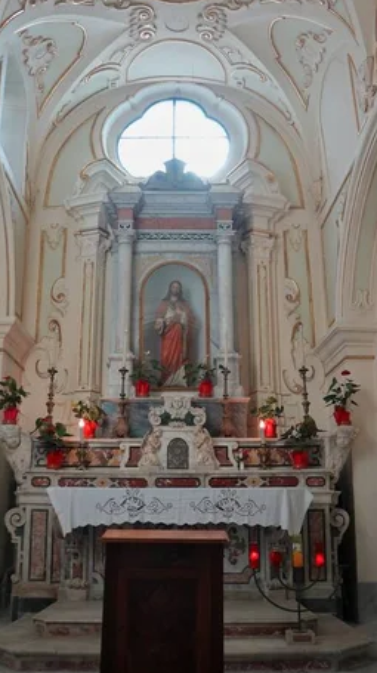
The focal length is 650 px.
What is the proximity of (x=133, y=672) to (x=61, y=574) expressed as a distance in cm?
454

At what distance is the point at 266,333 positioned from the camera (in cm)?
1052

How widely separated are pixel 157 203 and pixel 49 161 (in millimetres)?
2110

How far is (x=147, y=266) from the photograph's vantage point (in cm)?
1081

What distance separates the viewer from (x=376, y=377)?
8.80 m

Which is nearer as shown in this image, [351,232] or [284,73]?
[351,232]

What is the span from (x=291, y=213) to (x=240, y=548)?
19.8 feet

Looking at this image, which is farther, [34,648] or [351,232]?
[351,232]

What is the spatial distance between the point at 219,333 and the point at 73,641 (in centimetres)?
570

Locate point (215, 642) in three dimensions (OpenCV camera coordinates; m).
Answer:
(0.13, 1.53, 3.16)

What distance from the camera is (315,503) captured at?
303 inches

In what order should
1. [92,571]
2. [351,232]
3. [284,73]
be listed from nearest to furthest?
1. [92,571]
2. [351,232]
3. [284,73]

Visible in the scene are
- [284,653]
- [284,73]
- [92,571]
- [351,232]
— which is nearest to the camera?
[284,653]

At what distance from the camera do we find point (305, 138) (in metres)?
11.2

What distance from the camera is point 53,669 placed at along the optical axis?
5141mm

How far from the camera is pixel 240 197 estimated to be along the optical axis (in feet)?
35.1

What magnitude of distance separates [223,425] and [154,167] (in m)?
5.13

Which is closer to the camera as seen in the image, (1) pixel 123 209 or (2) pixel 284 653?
(2) pixel 284 653

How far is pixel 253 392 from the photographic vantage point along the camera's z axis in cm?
1019

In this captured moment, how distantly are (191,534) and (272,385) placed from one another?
7000 mm

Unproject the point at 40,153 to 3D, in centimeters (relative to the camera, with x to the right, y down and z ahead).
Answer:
(-252, -311, 1123)

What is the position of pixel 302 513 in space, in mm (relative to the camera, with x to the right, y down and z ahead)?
(1217, 1896, 6854)

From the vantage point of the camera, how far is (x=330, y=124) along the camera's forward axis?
10.3 m
